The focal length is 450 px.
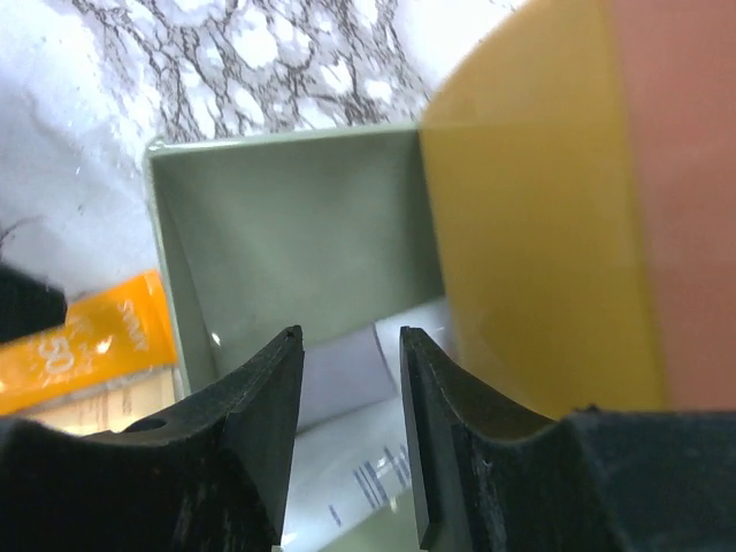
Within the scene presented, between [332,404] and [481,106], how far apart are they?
4.88 inches

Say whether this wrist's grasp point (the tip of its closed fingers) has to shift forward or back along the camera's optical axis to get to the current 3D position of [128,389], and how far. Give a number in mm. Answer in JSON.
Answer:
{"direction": "forward", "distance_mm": 54}

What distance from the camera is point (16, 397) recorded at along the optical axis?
185 mm

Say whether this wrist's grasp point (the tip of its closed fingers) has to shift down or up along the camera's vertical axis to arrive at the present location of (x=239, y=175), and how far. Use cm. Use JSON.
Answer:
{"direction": "up", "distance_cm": 5.5}

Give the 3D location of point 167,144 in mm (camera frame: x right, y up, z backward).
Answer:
(-100, 66, -220)

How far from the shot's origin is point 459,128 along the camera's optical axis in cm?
13.0

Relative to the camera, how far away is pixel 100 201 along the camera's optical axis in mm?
211

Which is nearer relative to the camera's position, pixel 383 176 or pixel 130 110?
pixel 383 176

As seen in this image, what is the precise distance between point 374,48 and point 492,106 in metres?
0.163

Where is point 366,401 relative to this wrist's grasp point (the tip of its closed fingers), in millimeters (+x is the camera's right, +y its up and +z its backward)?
(4, -31, -35)

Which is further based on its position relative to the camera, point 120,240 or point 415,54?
point 415,54

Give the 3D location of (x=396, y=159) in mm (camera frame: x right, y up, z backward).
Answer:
(9, 45, -168)

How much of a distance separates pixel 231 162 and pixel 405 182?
6.7cm

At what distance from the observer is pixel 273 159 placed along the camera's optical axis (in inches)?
5.98

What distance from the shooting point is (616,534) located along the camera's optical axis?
29 millimetres

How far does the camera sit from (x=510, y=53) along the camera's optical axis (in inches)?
4.10

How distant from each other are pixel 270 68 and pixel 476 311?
17.5 centimetres

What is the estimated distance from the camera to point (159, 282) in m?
0.211

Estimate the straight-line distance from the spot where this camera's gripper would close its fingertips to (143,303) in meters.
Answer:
0.114

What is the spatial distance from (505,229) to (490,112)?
3.0cm

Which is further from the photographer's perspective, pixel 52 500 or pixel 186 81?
pixel 186 81

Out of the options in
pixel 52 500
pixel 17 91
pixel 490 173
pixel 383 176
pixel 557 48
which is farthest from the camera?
pixel 17 91

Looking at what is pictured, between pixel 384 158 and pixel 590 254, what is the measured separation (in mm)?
94

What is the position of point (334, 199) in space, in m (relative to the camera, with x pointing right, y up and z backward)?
(-0.015, 0.031, -0.178)

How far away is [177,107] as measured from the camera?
22.1cm

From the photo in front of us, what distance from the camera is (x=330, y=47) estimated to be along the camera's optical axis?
24.3 cm

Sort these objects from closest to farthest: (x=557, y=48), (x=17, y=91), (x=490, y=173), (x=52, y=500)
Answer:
1. (x=52, y=500)
2. (x=557, y=48)
3. (x=490, y=173)
4. (x=17, y=91)
